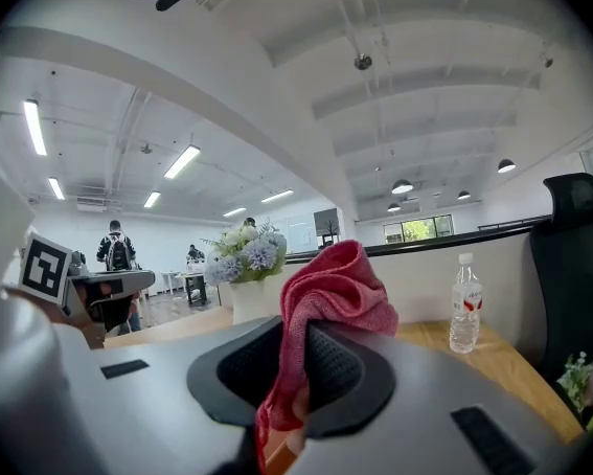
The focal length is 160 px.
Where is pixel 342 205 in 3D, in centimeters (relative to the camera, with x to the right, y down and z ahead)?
(129.3, -90.1, 431.4)

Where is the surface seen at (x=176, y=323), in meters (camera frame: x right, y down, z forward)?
(-0.566, 0.404, 0.581)

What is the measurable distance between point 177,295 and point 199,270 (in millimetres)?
1929

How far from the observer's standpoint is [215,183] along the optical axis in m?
4.775

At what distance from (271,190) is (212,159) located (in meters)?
2.465

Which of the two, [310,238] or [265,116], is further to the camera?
[310,238]

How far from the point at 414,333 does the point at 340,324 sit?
0.458m

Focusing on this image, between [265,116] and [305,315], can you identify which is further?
[265,116]

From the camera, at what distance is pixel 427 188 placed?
4896 mm

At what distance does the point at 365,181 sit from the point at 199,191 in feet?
19.223

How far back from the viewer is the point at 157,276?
4073 millimetres

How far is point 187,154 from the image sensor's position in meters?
2.114

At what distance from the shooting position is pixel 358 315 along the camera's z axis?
89 millimetres

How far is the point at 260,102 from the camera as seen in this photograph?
1317 mm

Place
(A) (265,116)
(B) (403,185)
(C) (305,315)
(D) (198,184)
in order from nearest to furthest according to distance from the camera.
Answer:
(C) (305,315)
(A) (265,116)
(B) (403,185)
(D) (198,184)

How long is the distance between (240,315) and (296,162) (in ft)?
6.427

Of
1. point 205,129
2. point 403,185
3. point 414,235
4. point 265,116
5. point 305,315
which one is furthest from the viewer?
point 414,235

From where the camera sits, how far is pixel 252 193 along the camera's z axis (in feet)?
19.359

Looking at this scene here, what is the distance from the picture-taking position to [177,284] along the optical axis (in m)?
4.452

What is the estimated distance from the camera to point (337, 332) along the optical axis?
7.8cm

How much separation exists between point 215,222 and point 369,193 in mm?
6240

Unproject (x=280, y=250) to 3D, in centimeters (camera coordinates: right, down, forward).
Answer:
(-2.9, 2.4, 28.7)

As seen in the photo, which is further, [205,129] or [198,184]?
[198,184]
